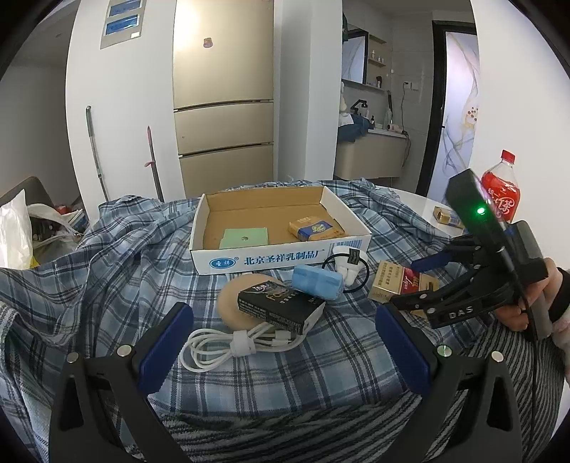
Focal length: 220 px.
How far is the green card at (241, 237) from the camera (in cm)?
33.7
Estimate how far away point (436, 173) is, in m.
1.607
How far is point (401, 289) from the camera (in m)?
0.223
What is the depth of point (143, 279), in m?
0.225
